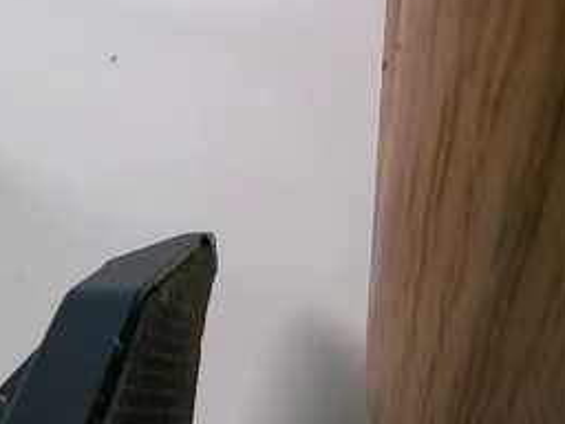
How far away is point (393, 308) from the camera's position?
81 mm

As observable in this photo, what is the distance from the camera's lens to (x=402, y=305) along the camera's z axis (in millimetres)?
79

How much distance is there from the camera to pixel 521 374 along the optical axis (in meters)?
0.07

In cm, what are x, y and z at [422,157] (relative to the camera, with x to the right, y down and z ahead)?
(1.1, -0.4, 6.5)

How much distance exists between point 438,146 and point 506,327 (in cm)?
1.8

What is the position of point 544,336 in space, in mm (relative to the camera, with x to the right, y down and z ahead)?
(22, 10, 70)

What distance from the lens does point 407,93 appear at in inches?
2.54

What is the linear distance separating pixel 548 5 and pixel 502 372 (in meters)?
0.04

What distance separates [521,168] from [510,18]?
11mm

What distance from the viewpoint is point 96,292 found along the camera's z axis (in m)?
0.08

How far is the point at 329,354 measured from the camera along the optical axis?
0.12 metres

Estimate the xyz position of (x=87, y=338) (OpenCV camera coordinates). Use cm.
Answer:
(-1.6, 1.0, 7.3)

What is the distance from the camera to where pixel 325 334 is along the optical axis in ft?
0.41

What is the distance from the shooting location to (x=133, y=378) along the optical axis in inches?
2.82

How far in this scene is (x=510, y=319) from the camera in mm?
71
